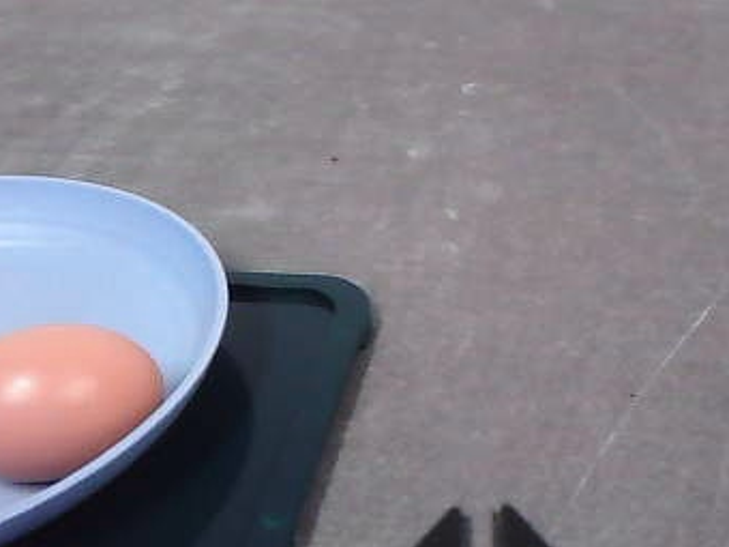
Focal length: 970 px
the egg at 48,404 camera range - 27 cm
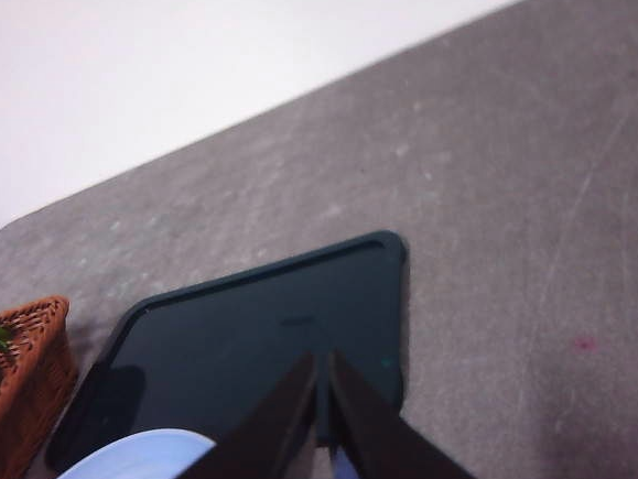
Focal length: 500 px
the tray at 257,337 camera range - 34 cm
